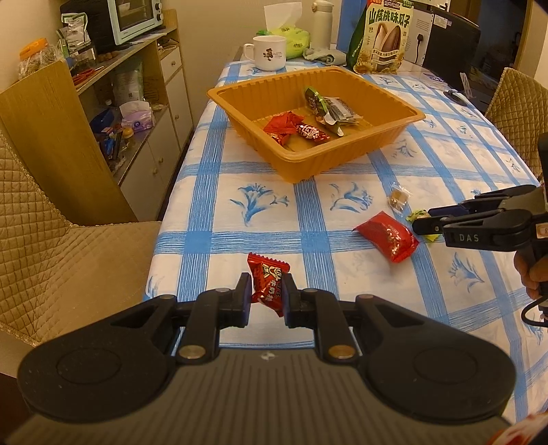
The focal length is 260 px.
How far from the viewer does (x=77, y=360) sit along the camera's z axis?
0.045 metres

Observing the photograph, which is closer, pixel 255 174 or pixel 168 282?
pixel 168 282

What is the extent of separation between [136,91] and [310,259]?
44.78 inches

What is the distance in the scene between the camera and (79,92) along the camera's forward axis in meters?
0.483

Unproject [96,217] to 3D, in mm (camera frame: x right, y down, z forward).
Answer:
(-660, 3, 831)

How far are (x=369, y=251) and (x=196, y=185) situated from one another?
0.215m

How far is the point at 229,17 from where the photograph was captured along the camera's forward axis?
101.7 centimetres

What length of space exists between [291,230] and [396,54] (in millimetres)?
672

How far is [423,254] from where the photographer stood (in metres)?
0.244

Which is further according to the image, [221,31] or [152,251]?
[221,31]

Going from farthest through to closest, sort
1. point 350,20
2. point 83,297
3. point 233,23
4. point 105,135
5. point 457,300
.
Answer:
point 233,23 > point 105,135 > point 350,20 > point 83,297 > point 457,300

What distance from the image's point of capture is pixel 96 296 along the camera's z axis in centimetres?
52.0

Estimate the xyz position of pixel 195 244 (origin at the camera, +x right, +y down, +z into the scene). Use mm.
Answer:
(-73, 28, 254)

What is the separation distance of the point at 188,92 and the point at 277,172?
135.6cm

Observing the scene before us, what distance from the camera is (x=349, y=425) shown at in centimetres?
3.5

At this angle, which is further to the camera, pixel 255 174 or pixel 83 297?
pixel 83 297

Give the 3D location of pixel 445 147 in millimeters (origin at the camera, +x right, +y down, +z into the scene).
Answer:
(334, -130, 382)

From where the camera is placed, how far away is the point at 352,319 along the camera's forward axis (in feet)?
0.290

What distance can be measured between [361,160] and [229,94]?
0.220 metres

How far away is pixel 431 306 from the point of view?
206 millimetres

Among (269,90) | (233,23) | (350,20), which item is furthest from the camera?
(233,23)

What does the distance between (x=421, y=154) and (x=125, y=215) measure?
91.5 cm

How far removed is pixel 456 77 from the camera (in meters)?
0.856
